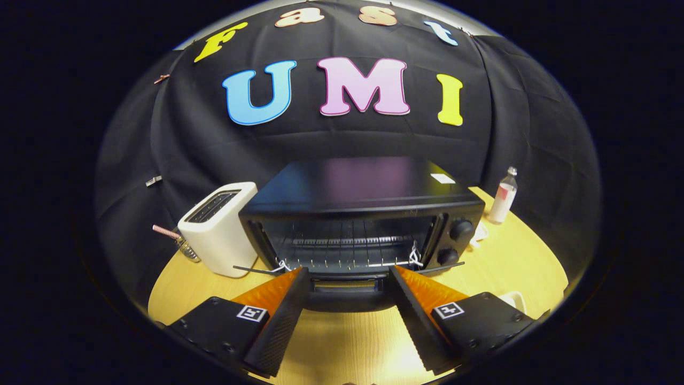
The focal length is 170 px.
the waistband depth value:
Waistband not visible
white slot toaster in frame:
Yes
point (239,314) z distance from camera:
5.5 centimetres
